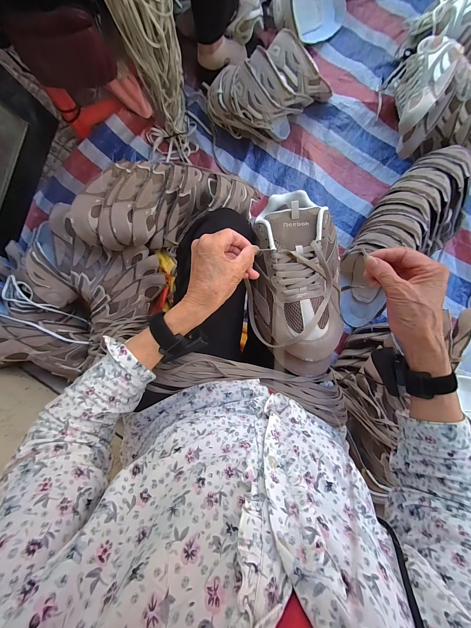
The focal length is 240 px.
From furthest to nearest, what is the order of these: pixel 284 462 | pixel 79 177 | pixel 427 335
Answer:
pixel 79 177 → pixel 427 335 → pixel 284 462

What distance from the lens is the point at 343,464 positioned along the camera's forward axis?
0.285m

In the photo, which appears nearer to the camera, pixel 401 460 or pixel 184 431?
pixel 184 431

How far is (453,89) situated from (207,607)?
3.550 feet

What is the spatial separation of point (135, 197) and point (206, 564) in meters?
0.714

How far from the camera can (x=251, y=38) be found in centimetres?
75.6

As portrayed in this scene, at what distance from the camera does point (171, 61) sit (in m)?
0.635

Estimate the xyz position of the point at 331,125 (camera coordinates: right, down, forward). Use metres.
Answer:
(0.320, -0.628, 0.804)

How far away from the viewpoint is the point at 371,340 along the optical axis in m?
0.712

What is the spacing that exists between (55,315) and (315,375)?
28.23 inches

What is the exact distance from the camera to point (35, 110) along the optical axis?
728mm

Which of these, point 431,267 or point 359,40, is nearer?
point 431,267

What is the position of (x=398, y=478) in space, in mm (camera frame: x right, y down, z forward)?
(241, 243, 358)

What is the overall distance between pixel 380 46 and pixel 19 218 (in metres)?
1.303

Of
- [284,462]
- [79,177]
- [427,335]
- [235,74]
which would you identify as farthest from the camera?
[79,177]

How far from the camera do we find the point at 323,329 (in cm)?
33.8

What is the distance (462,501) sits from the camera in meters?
0.280

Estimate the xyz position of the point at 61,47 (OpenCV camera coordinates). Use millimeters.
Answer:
(-392, -599, 544)

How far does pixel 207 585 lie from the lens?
0.493 feet

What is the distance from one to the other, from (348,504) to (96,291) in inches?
27.22

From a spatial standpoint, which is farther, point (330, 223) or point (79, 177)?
point (79, 177)

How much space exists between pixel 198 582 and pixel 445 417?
1.034 ft

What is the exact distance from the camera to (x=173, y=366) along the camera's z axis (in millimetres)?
374
